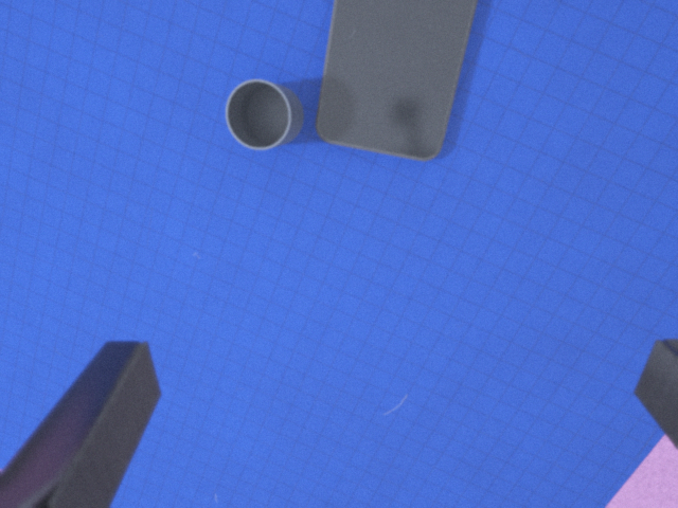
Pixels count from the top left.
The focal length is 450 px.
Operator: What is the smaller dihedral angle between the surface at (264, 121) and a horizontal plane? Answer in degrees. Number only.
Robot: 0
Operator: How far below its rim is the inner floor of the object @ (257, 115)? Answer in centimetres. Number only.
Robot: 3.1
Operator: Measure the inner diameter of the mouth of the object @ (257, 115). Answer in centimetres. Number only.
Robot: 3.4
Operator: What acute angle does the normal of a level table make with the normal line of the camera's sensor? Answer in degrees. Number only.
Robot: 19
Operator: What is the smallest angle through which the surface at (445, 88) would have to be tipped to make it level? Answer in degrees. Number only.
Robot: 0
